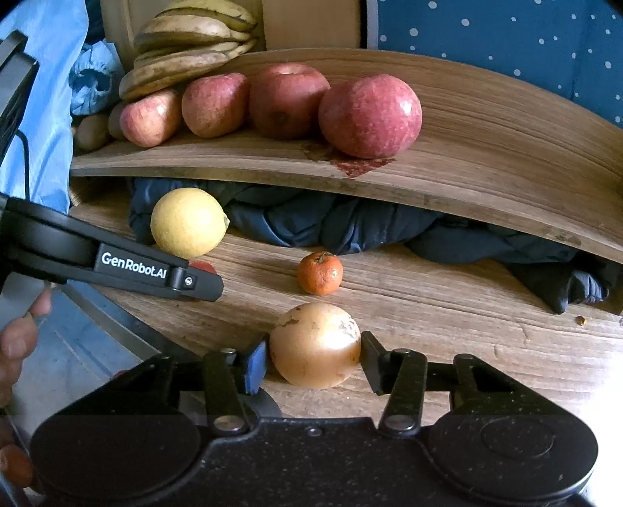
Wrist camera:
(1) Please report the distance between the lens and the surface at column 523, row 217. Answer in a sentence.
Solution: The surface at column 523, row 217 is at a depth of 5.7 in.
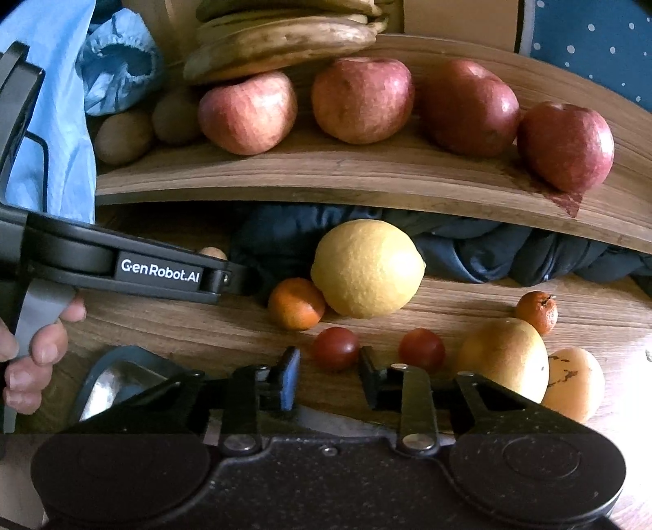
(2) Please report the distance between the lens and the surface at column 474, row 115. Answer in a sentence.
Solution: The surface at column 474, row 115 is at a depth of 5.6 in.
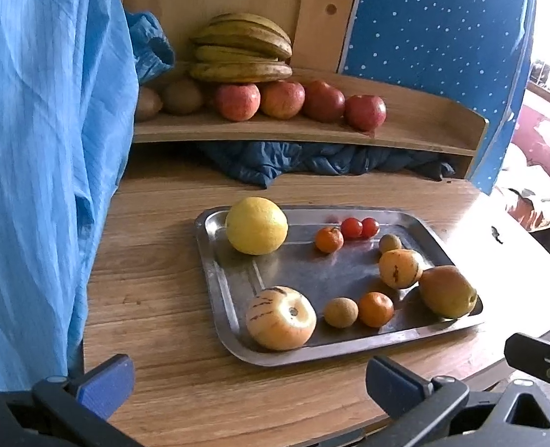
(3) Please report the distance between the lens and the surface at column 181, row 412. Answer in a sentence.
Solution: The surface at column 181, row 412 is at a depth of 8.5 in.
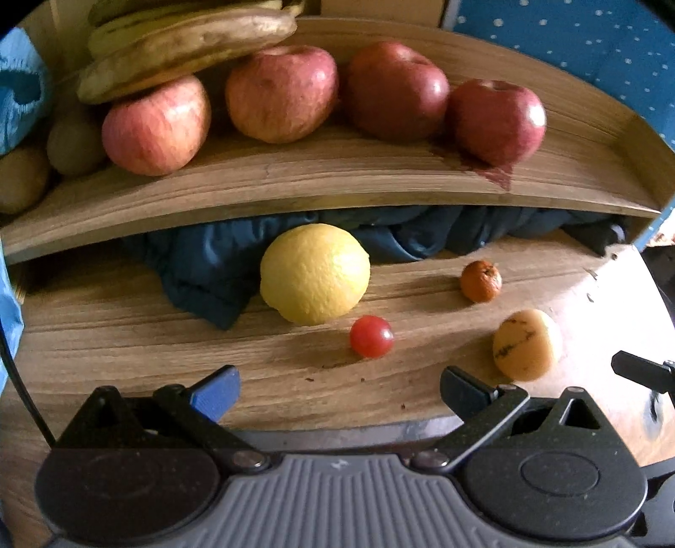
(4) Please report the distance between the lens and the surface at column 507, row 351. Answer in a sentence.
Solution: The surface at column 507, row 351 is at a depth of 6.5 in.
